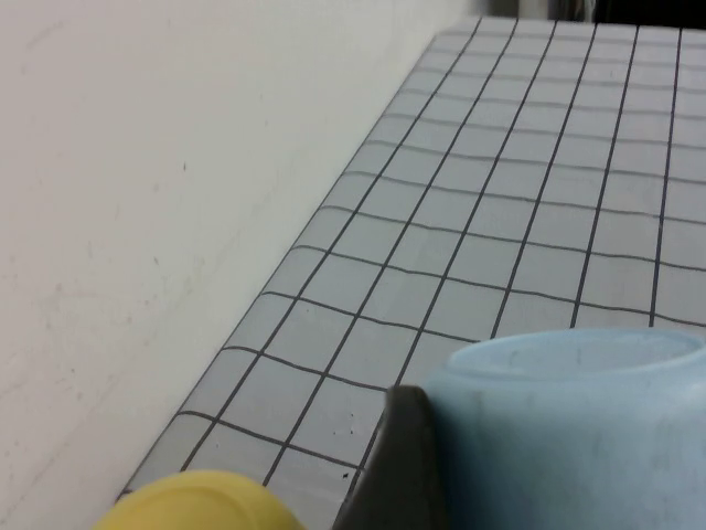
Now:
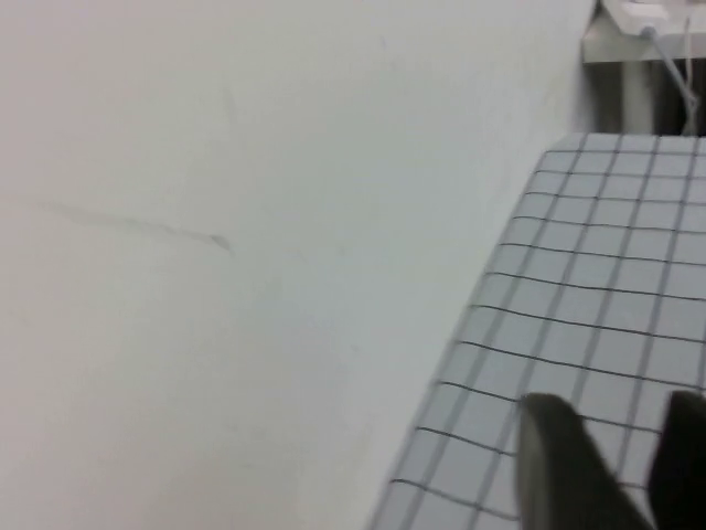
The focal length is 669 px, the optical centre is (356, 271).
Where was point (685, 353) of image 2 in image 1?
[574, 219]
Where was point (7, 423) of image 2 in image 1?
out of view
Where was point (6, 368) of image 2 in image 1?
out of view
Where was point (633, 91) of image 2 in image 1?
out of view
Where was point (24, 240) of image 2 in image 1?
out of view
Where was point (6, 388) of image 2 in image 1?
out of view
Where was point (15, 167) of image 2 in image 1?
out of view
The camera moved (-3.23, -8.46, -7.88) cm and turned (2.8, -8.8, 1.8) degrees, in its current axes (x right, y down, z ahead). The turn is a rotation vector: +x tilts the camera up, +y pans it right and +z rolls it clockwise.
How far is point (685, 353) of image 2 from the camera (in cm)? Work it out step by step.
Same point in image 1: (574, 219)
Lens distortion: small
Corrected for the turn = (574, 219) rotated by (-2.8, 8.8, -1.8) degrees = (692, 241)
Disparity in y = 241 - 353 = -112 px
Pixels from centre = 241 - 271 = -30 px
Depth = (focal length · move down - pixels from centre · move ahead) / disparity = (669 · (-8.46) - (-30) · (-7.88)) / (-112) = (-5659.74 - 236.4) / (-112) = -5896.14 / (-112) = 52.6 cm
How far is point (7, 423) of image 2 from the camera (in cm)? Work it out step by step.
Same point in image 1: out of view, so can't triangulate
Estimated depth ≈ 20.2 cm
